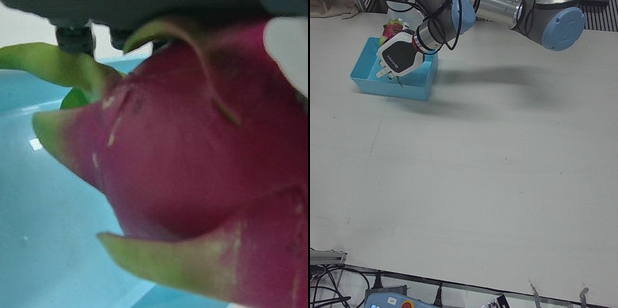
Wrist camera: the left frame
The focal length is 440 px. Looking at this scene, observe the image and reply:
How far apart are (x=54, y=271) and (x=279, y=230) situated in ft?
1.021

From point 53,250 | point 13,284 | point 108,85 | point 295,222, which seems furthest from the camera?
point 53,250

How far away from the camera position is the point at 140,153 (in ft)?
0.426

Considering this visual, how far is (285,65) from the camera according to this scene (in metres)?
0.089

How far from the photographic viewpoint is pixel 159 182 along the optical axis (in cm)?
12.6

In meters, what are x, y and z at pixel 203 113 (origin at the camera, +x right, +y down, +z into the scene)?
(0.013, -0.011, 0.119)

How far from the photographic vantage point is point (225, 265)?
0.116m

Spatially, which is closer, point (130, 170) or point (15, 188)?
point (130, 170)

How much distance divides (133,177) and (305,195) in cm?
4.9

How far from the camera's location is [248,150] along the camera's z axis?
4.47 inches

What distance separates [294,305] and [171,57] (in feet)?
0.242

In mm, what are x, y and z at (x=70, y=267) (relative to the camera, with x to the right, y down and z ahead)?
(-77, 104, 402)

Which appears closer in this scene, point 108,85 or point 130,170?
point 130,170

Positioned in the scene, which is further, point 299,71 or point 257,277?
point 257,277

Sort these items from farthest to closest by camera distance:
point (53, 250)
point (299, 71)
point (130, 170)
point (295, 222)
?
1. point (53, 250)
2. point (130, 170)
3. point (295, 222)
4. point (299, 71)

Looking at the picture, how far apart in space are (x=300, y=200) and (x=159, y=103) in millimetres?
46

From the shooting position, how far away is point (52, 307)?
1.240ft

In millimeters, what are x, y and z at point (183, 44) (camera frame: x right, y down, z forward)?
(8, -31, 122)

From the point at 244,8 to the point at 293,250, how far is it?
59 mm

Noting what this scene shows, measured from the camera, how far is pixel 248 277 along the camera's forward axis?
0.375 ft

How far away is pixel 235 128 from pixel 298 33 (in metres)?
0.036

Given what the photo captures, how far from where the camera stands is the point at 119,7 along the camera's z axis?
4.05 inches

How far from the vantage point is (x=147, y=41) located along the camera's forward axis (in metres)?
0.120
